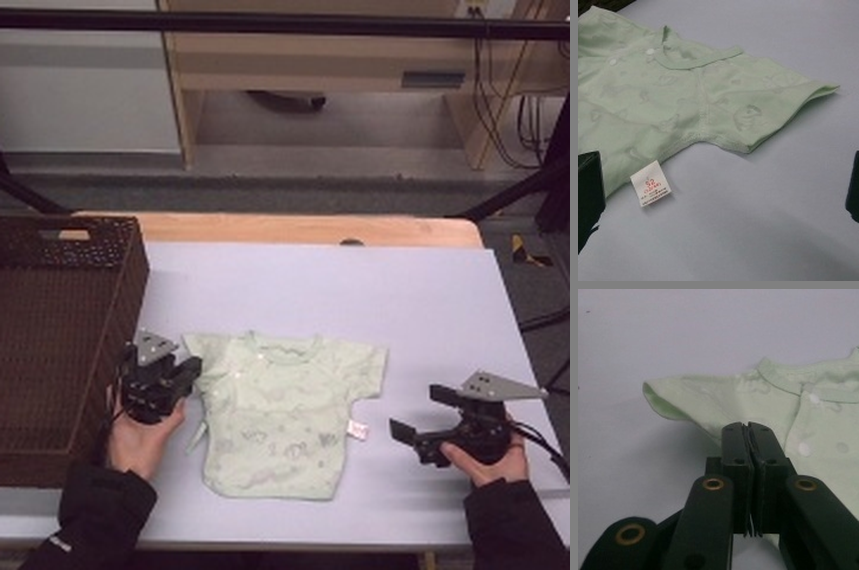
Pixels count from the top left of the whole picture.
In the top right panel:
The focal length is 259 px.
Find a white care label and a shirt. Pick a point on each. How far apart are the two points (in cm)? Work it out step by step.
White care label: at (652, 183), depth ≈ 16.3 cm
Shirt: at (628, 101), depth ≈ 22.6 cm
Offset in the image plane ≈ 7.0 cm
Depth offset = 22.6 - 16.3 = 6.3 cm
Straight-line distance = √(offset in the image plane² + depth offset²) = √(7.0² + 6.3²) = 9.4 cm
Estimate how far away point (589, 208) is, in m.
0.08
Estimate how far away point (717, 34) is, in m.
0.29
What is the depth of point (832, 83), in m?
0.19
